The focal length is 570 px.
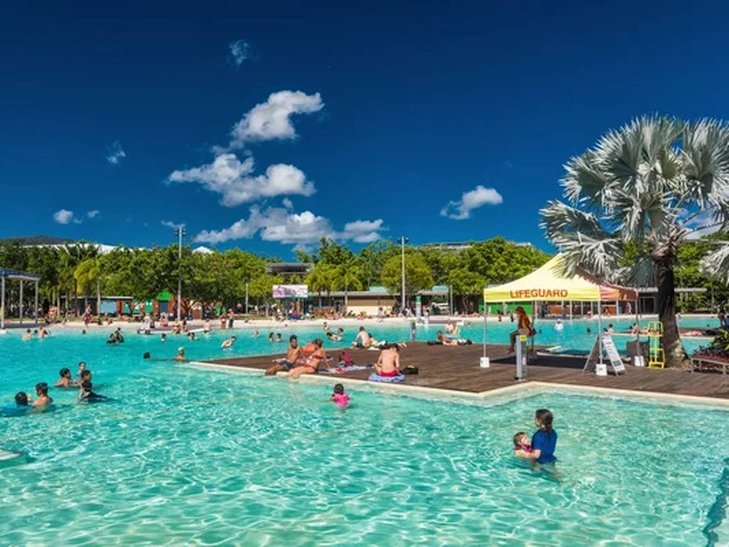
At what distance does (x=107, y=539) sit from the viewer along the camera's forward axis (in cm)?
565

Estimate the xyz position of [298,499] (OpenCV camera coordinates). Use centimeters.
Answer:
(-78, 270, 675)

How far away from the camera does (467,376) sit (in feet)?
48.7

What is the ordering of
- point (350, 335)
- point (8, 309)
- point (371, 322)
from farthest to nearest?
point (8, 309)
point (371, 322)
point (350, 335)

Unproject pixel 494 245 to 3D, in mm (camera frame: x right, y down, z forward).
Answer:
(16662, -3581, 72957)

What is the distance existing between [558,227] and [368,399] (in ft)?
26.4

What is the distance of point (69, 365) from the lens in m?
22.2

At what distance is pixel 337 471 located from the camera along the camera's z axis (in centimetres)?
783

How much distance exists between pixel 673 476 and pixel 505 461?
2124 millimetres

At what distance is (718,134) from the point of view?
1424cm

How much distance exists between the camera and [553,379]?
47.1ft

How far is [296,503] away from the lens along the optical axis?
6626 millimetres

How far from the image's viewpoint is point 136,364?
71.0 ft

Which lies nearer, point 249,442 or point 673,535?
point 673,535

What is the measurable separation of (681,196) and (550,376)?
5.74 meters

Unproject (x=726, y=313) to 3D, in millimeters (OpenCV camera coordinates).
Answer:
(17147, 1915, 27005)

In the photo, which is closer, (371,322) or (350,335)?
(350,335)

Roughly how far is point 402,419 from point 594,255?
745 cm

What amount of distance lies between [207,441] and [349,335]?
3036 centimetres

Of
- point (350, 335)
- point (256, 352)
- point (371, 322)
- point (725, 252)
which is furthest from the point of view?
point (371, 322)

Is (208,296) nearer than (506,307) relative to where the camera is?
Yes

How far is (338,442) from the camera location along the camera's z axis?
9.32 meters

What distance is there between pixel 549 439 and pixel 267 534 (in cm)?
407
